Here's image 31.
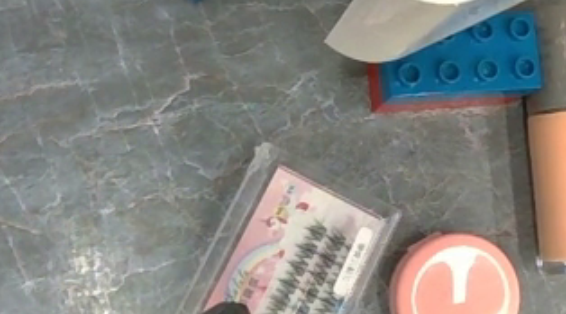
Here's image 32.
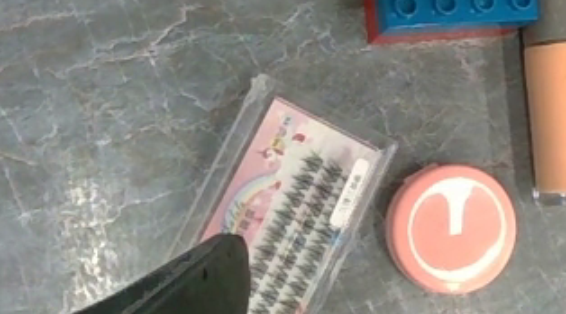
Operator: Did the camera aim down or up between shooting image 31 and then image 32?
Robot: Down.
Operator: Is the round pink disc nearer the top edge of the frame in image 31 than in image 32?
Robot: No.
